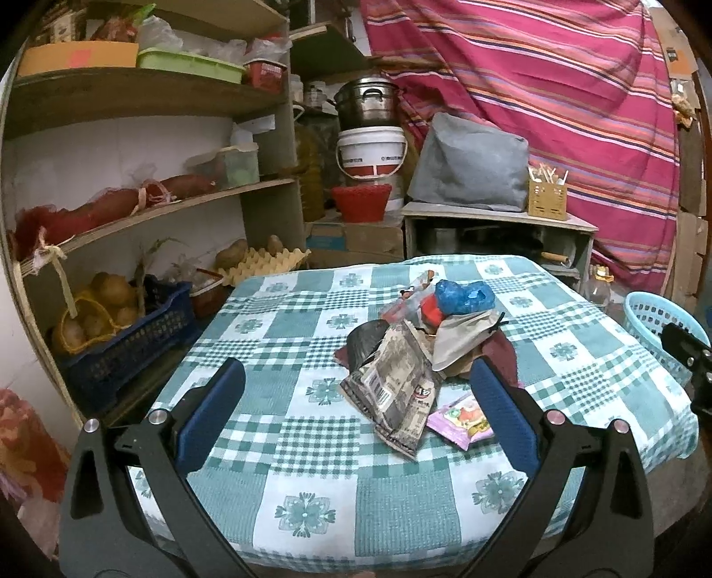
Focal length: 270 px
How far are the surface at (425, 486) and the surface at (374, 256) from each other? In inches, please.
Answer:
roughly 30.4 in
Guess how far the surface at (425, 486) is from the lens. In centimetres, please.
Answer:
roughly 17.5 cm
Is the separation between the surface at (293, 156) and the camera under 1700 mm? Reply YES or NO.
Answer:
YES
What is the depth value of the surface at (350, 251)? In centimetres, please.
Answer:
roughly 93.4 cm
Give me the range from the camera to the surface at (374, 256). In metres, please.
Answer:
roughly 0.903 m
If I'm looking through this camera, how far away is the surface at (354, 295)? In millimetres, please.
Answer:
roughly 513 mm
